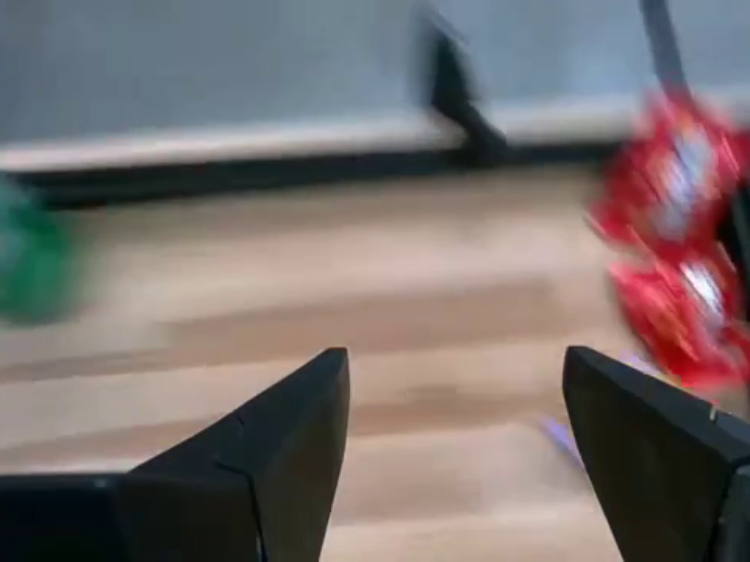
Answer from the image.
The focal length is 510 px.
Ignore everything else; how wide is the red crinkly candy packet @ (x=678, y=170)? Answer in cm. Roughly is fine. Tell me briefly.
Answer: Measured across, the red crinkly candy packet @ (x=678, y=170) comes to 7cm.
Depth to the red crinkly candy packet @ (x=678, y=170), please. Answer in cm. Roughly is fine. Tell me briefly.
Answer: From where the picture was taken, the red crinkly candy packet @ (x=678, y=170) is about 28cm away.
